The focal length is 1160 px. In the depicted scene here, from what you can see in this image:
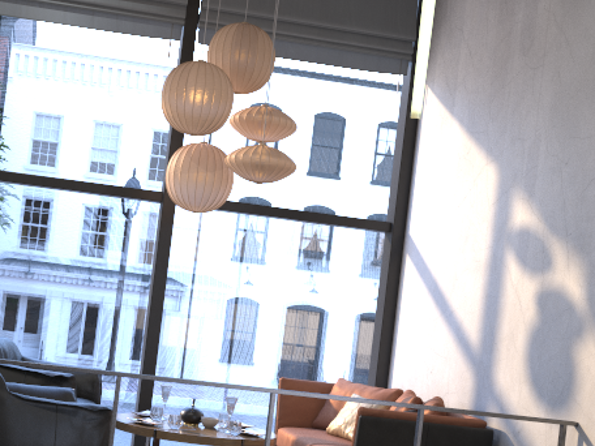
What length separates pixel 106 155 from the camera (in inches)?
1014

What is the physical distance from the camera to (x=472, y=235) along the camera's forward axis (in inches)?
305

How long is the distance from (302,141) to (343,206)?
178 centimetres

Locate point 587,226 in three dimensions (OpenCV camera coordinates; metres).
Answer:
(1.51, 0.02, 6.21)

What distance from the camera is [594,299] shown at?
6.03 metres

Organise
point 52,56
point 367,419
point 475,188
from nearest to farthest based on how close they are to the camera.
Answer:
point 367,419 < point 475,188 < point 52,56

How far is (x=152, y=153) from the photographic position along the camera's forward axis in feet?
85.1

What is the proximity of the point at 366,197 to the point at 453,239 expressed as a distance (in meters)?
18.9

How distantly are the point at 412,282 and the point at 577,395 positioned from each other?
2838 mm

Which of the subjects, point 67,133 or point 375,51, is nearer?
point 375,51

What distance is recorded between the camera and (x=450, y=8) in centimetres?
882

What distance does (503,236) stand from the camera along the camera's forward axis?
23.9 ft

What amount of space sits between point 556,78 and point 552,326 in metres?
1.46

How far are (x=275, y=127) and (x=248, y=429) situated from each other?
2.03 metres

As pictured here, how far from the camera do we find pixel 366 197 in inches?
1062

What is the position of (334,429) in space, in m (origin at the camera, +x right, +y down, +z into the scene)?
(0.26, 1.46, 8.17)

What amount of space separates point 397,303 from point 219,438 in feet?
8.30

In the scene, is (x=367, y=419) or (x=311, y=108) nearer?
(x=367, y=419)

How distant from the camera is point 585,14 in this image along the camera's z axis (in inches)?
260

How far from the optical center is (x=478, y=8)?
27.1 ft

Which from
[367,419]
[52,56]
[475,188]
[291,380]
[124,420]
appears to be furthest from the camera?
[52,56]

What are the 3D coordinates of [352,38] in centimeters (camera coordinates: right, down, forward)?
(42, -143, 911)

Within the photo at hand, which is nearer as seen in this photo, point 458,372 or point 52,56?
point 458,372
